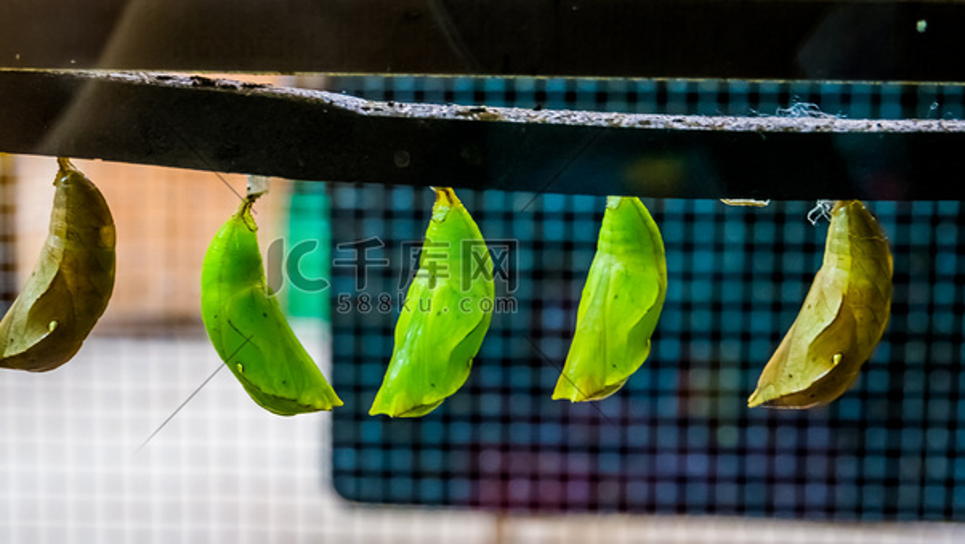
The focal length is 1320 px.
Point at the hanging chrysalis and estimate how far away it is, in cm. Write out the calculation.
Location: (257, 323)
Opposite edges: (218, 231), (294, 414)
Size in the image = √((294 - 218)² + (414 - 231)²) = 198 px
Physical size ≈ 2.8 cm
Depth = focal length · physical size / size in the image = 1320 · 2.8 / 198 = 18.7 cm
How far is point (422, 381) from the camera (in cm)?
18.7
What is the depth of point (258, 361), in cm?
18.7
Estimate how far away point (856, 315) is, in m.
0.187
